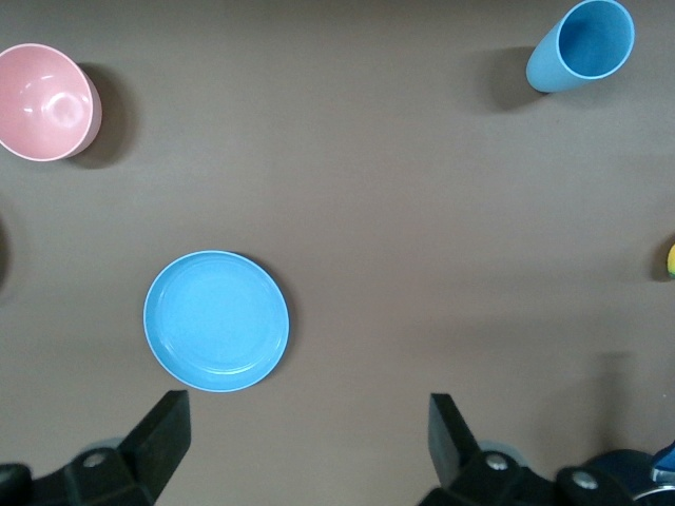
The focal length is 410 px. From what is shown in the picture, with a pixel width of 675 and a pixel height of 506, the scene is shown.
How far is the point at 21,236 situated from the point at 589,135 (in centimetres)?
77.4

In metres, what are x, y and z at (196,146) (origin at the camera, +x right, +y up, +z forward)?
(-0.189, 0.143, 0.536)

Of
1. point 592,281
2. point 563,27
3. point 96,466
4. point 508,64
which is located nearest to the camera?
point 96,466

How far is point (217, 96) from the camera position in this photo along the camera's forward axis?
0.53 meters

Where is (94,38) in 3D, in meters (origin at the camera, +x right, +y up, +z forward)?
(-0.317, 0.279, 0.521)

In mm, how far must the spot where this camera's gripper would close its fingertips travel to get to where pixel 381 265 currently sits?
396

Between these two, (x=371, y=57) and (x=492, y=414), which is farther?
(x=492, y=414)

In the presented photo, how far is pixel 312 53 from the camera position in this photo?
516 mm

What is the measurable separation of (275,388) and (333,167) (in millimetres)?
320

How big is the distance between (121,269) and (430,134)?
0.46 m

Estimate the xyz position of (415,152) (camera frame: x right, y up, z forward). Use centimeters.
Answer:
(9.7, 13.3, 52.9)

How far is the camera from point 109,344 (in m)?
0.58

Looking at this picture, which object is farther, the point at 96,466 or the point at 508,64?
the point at 508,64

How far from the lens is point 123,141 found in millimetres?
539

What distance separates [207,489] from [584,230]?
65.5 centimetres

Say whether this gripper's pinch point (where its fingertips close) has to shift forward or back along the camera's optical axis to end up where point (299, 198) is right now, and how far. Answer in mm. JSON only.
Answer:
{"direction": "forward", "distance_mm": 378}

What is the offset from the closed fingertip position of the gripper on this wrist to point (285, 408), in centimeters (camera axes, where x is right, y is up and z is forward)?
(-6.8, -16.2, 42.2)

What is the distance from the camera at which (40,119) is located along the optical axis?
1.720 ft

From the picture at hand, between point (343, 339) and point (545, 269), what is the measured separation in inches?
11.42

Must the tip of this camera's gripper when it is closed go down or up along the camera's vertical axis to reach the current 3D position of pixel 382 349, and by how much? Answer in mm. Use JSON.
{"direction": "down", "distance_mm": 72}

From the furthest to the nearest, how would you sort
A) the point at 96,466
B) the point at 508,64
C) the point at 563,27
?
the point at 508,64 → the point at 563,27 → the point at 96,466

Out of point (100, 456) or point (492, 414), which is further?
point (492, 414)

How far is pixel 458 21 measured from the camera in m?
0.51

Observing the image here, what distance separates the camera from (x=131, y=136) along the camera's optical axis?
1.763ft

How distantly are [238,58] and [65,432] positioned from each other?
0.59m

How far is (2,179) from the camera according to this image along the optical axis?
551 millimetres

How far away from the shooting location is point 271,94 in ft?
1.72
